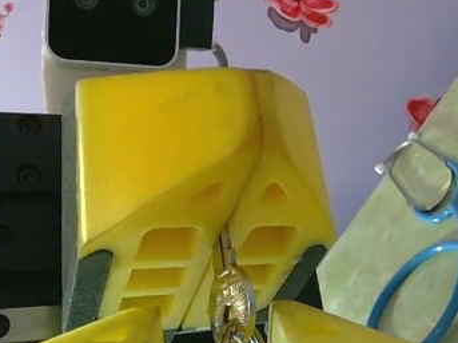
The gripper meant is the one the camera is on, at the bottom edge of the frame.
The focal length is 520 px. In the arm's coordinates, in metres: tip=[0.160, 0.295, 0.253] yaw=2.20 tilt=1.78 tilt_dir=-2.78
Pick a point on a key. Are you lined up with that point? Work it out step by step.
Key: pixel (233, 294)
Spot straight below the gripper: (215, 328)
Offset right in the image ≈ 0.008 m
Offset up in the image ≈ -0.001 m
Image right, in the arm's axes = (cos(yaw), sin(yaw)) = (cos(2.20), sin(2.20)) = (-0.589, 0.808)
Image up, in the arm's axes = (-sin(yaw), cos(yaw)) = (-0.808, -0.589)
Move = offset right × image right + offset up × image up = 0.008 × (-0.589, 0.808) + (-0.001) × (-0.808, -0.589) = (-0.004, 0.007) m
Goal = tip + move = (0.160, 0.295) + (-0.004, 0.007) = (0.156, 0.302) m
Length of the move = √((-0.004)² + 0.007²) = 0.008 m
Lined up (within 0.02 m)? 0.008 < 0.02, so yes
